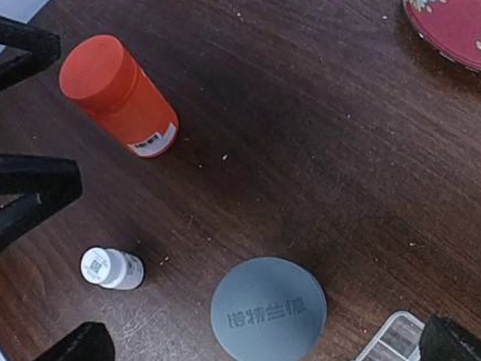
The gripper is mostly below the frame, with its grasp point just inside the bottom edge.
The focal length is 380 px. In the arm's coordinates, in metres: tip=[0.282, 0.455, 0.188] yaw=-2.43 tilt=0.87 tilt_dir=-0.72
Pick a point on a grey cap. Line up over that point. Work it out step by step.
Grey cap: at (269, 304)
Going straight down, the gripper lands at: (291, 334)
Gap right in the image ≈ -0.010 m
Gap up in the image ≈ 0.013 m
Image right, in the arm's axes = (cos(yaw), sin(yaw)) = (cos(-2.43), sin(-2.43)) = (-0.757, -0.653)
Image up, in the arm's axes = (-sin(yaw), cos(yaw)) = (0.653, -0.757)
Move = gap right × image right + gap up × image up = -0.010 × (-0.757, -0.653) + 0.013 × (0.653, -0.757) = (0.016, -0.003) m
Target = tip + move = (0.282, 0.455) + (0.016, -0.003) = (0.298, 0.452) m
Distance to move = √(0.016² + (-0.003)²) = 0.016 m
Already lined up (within 0.02 m)? 0.016 < 0.02, so yes
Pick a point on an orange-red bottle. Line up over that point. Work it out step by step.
Orange-red bottle: at (101, 79)
Going straight down, the gripper lands at: (291, 334)
Gap right in the image ≈ -0.113 m
Gap up in the image ≈ 0.144 m
Image right, in the arm's axes = (cos(yaw), sin(yaw)) = (cos(-2.43), sin(-2.43)) = (-0.757, -0.653)
Image up, in the arm's axes = (-sin(yaw), cos(yaw)) = (0.653, -0.757)
Move = gap right × image right + gap up × image up = -0.113 × (-0.757, -0.653) + 0.144 × (0.653, -0.757) = (0.180, -0.035) m
Target = tip + move = (0.282, 0.455) + (0.180, -0.035) = (0.462, 0.420) m
Distance to move = √(0.180² + (-0.035)²) = 0.183 m
Already lined up (within 0.02 m)? 0.183 ≥ 0.02, so no
